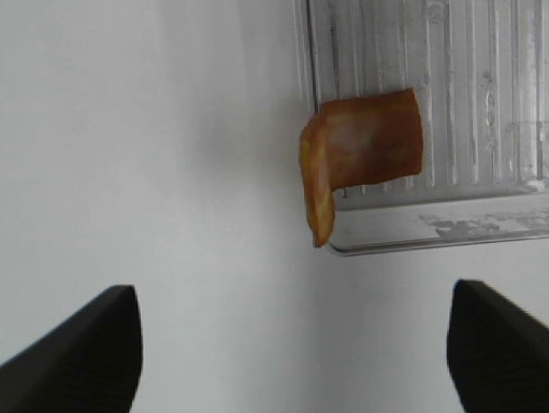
<question>Is the camera more than 10 cm away from the spot at (233, 250)? Return a boolean.</question>
<answer>true</answer>
<question>Camera-to-spot at (387, 66) range?</question>
<answer>25 cm</answer>
<question>I want to know how far the spot at (136, 403) is from the spot at (233, 250).</question>
<answer>10 cm</answer>
